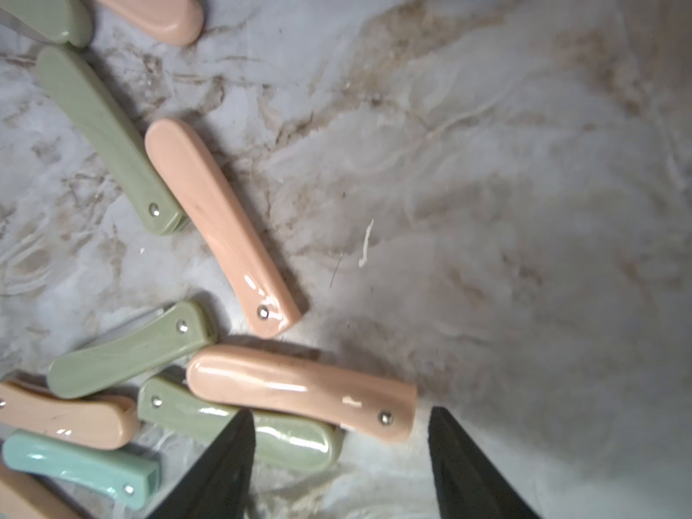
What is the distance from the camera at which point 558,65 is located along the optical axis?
0.322ft

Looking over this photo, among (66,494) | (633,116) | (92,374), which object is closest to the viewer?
(633,116)

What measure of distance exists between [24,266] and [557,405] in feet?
0.860

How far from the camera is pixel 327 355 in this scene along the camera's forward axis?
124 mm

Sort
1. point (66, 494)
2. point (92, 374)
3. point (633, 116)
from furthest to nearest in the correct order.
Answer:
point (66, 494)
point (92, 374)
point (633, 116)

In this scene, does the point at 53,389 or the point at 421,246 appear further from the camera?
the point at 53,389

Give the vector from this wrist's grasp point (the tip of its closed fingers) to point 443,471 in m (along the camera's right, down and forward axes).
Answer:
(0.028, 0.006, -0.012)

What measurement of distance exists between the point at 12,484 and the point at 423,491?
224 millimetres

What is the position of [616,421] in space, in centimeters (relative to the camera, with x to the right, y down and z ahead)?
(9.4, 5.3, 10.3)

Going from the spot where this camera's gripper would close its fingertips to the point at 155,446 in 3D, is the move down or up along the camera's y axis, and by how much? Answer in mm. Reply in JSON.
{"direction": "down", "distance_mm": 39}

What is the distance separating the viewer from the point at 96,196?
0.144 m

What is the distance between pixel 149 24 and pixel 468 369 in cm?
18.3

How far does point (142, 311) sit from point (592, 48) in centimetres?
20.7

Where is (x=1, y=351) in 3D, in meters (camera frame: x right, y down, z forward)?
(-0.201, 0.050, 0.167)

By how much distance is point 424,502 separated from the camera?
0.395 feet

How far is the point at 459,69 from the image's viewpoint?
104 mm

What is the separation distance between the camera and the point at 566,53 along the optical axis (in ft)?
0.320

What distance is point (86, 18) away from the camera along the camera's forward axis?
132 mm

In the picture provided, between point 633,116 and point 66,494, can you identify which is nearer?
point 633,116

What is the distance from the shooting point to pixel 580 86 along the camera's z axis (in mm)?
97

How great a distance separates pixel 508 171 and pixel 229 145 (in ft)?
0.368

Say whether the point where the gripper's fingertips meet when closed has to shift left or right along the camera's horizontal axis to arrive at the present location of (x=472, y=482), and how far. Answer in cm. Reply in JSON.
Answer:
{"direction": "right", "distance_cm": 2.9}

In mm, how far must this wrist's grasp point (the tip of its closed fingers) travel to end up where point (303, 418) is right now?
31

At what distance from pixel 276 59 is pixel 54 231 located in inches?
5.64

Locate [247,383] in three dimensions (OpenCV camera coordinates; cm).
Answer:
(-4.2, 4.8, 12.2)

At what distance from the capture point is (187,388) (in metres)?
0.133

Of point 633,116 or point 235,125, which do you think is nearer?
point 633,116
